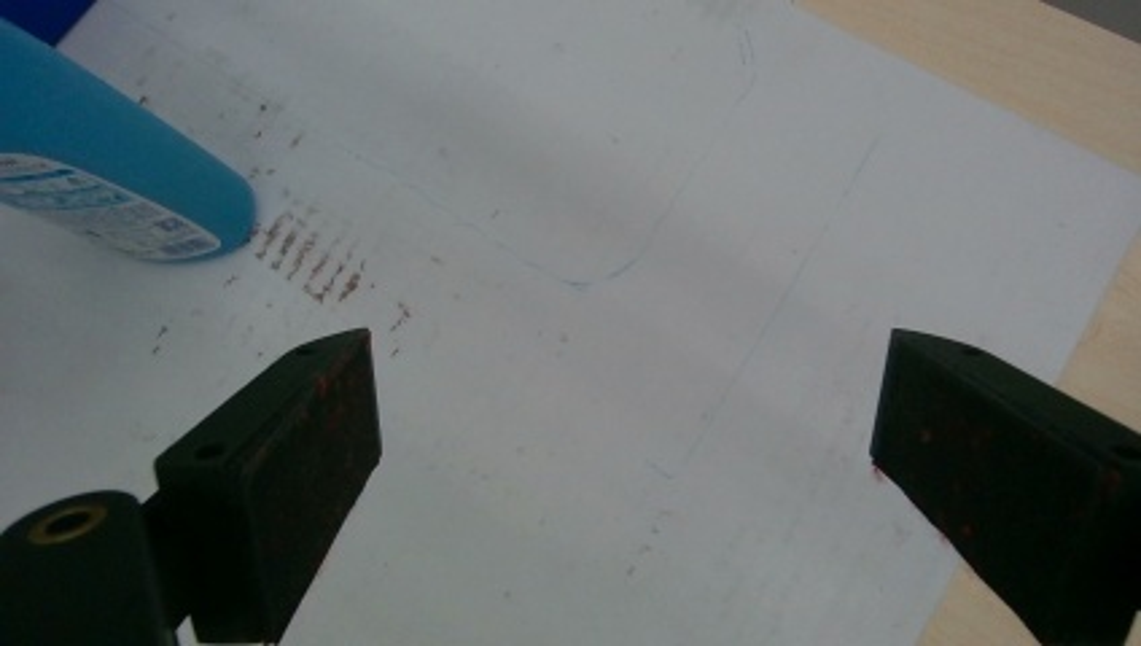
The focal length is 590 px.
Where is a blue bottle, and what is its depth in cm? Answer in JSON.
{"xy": [106, 170], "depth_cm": 23.7}
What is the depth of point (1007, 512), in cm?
7.2
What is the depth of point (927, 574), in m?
0.251
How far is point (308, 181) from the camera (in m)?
0.313
